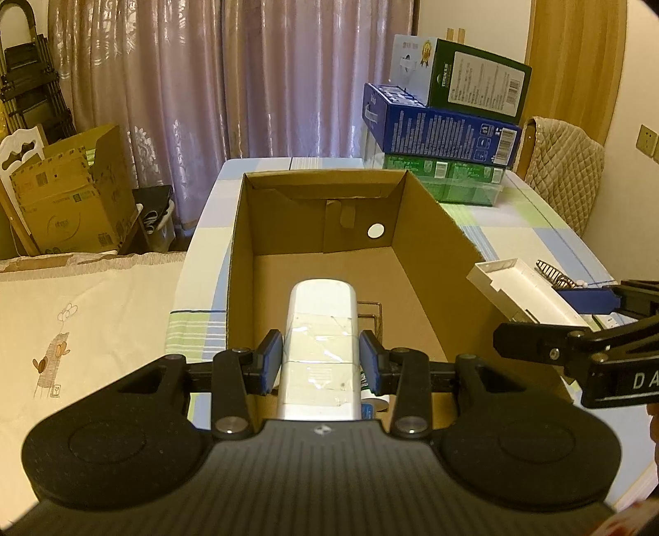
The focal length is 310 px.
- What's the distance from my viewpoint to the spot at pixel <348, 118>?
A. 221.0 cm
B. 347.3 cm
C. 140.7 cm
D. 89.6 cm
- C
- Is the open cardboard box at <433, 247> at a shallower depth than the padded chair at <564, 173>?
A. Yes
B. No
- A
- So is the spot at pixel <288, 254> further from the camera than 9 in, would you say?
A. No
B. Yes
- B
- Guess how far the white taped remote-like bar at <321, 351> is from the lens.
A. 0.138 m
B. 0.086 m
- A
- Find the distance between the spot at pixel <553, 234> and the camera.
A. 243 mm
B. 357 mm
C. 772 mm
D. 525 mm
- D
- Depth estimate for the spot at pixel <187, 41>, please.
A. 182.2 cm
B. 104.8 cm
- B
